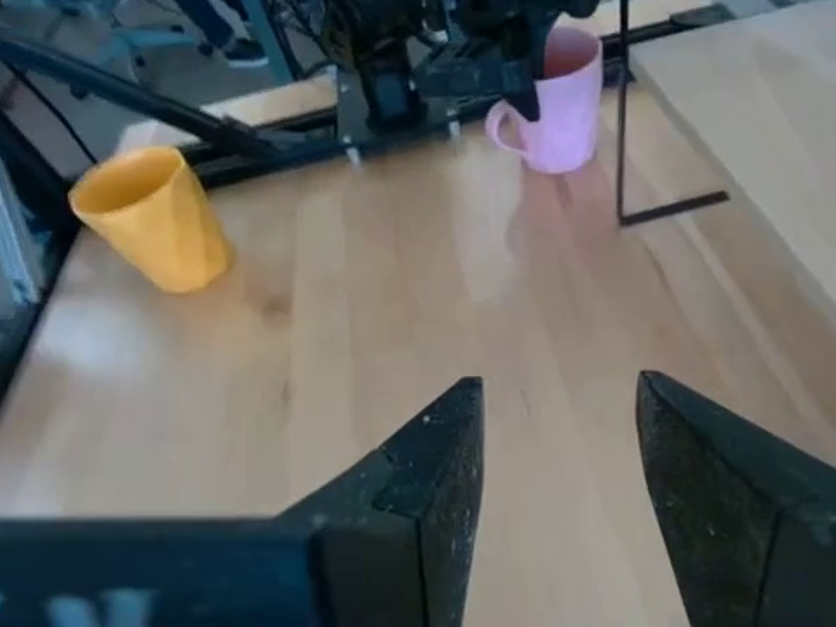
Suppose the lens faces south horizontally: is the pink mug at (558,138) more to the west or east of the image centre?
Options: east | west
west
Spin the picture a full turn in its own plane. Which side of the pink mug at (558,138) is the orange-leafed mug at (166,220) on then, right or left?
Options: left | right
left
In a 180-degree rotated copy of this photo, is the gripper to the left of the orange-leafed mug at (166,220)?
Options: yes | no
yes
